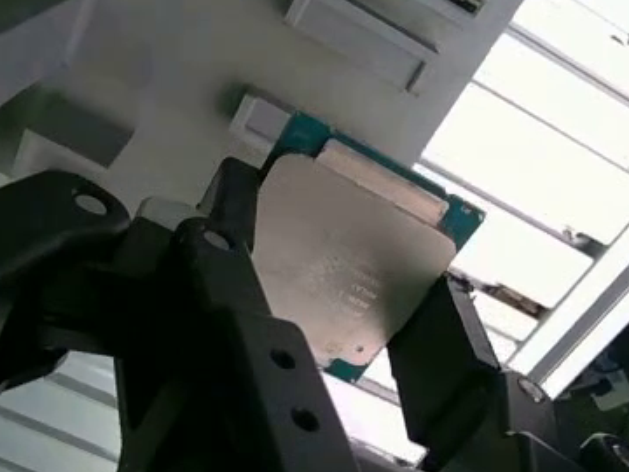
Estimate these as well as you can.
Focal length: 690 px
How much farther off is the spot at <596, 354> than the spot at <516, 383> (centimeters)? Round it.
22
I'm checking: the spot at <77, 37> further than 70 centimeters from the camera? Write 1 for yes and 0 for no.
0
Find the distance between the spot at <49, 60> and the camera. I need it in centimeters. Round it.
25
